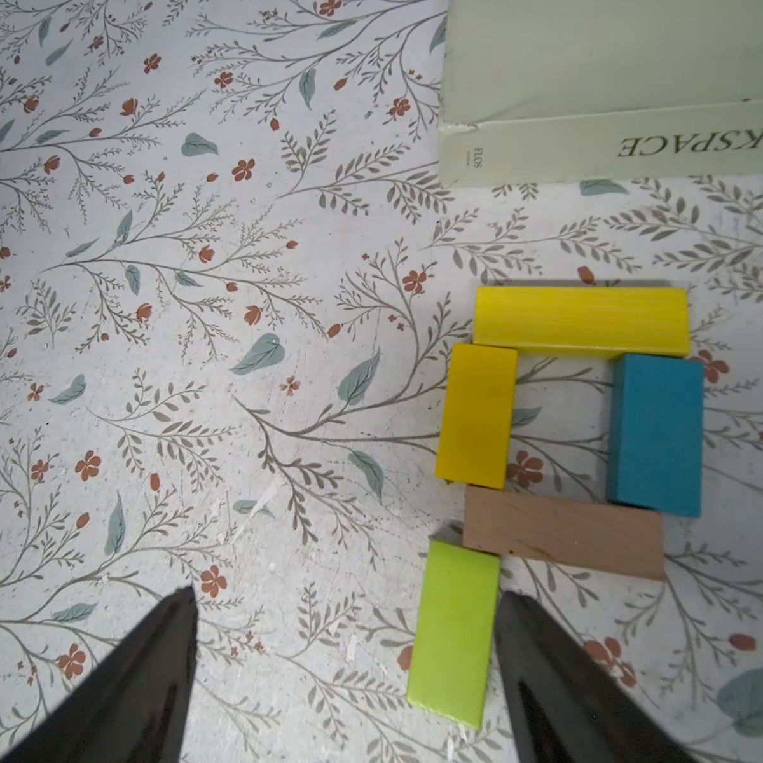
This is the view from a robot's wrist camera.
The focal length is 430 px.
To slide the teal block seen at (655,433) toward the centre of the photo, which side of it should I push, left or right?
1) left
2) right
2
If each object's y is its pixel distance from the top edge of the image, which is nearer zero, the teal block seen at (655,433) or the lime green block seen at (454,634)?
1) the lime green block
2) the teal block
2
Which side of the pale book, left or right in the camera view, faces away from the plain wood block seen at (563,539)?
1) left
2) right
2
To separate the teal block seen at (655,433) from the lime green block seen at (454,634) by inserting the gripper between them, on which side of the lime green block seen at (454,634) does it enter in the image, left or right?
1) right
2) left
1
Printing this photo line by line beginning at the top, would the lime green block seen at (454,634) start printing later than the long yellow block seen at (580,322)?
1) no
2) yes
2
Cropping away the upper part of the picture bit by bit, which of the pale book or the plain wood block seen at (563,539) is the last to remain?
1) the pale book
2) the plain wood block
2
